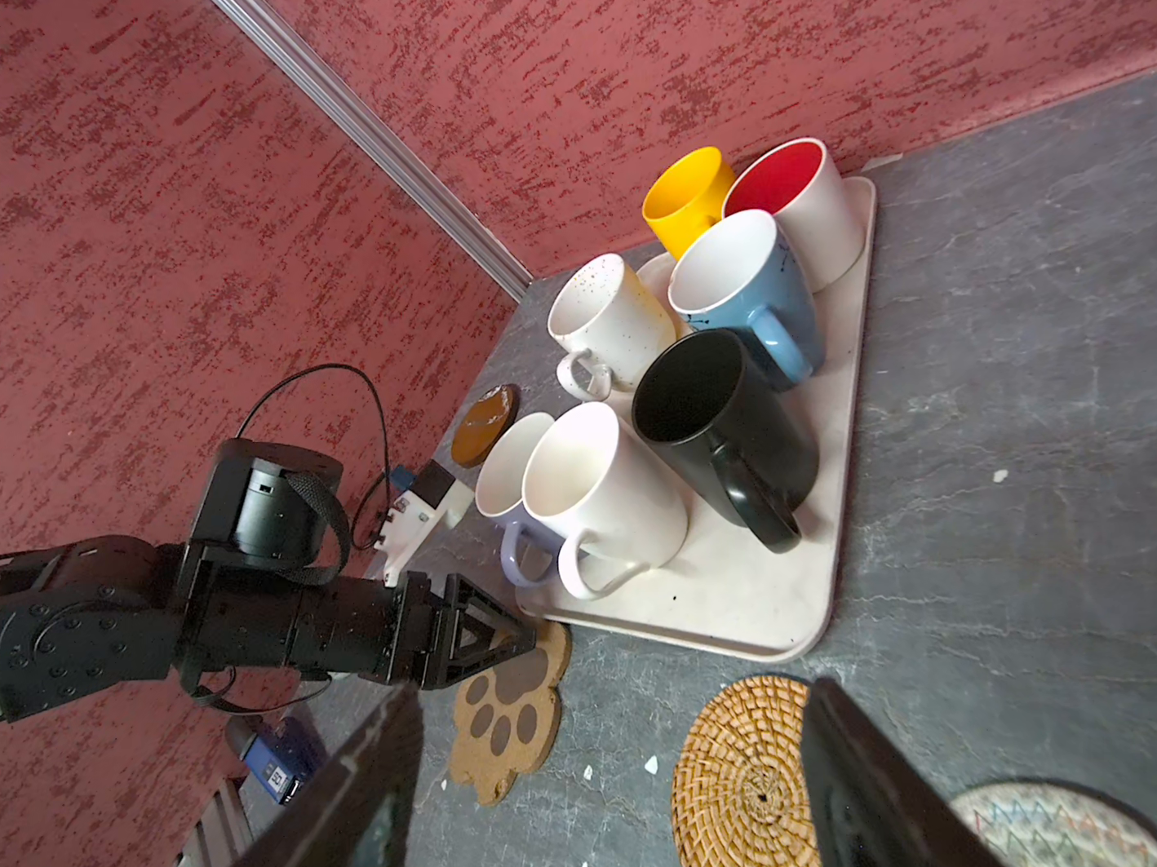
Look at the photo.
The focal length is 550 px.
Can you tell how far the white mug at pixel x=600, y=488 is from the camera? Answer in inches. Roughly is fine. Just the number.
13
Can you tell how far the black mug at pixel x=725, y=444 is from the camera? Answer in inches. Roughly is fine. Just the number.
12
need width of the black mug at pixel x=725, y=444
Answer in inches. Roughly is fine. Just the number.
3
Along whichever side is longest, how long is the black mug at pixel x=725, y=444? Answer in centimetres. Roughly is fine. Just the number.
12
